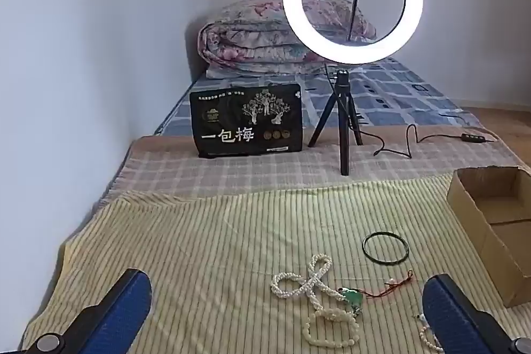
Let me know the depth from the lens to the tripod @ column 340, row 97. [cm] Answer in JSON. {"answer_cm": 63.0}
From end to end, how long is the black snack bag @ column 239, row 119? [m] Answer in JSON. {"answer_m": 0.233}
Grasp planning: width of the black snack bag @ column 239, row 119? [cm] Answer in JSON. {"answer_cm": 14.4}
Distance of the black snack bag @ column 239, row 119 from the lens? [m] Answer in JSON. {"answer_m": 0.676}
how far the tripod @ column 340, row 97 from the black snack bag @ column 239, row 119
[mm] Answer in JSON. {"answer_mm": 212}
